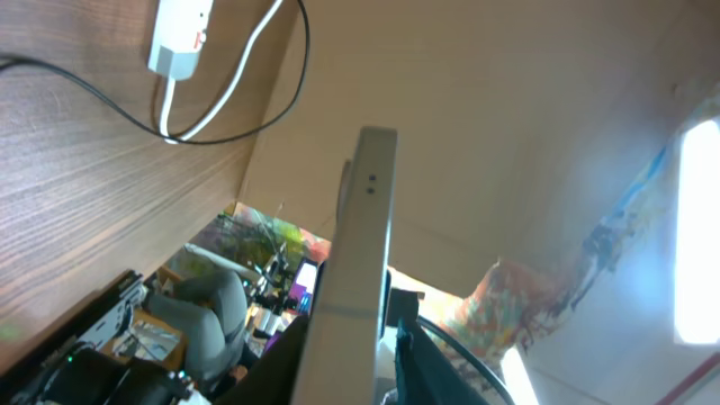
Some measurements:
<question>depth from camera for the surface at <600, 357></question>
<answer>8.3 feet</answer>
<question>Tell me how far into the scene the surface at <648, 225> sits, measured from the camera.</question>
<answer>7.9 feet</answer>
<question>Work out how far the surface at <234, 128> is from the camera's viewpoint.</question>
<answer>2.2 feet</answer>
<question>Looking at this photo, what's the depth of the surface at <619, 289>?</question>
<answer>8.4 feet</answer>
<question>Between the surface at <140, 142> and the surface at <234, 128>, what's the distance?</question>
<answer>0.9 feet</answer>
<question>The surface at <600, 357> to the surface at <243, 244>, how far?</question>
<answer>8.7 feet</answer>
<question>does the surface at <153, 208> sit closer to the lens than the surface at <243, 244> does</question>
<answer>yes</answer>
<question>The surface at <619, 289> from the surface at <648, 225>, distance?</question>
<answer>1.6 feet</answer>
